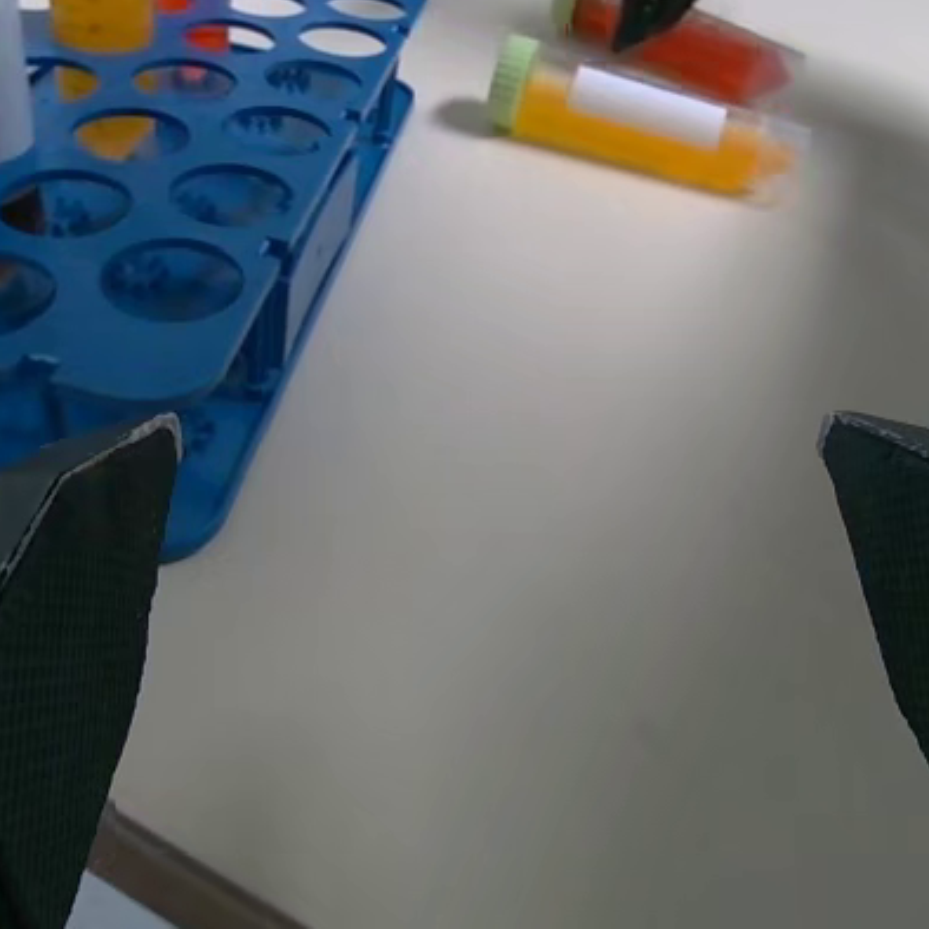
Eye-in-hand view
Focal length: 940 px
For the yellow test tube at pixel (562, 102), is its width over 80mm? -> No.
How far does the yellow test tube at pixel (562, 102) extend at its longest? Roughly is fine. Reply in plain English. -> It comes to about 111mm.
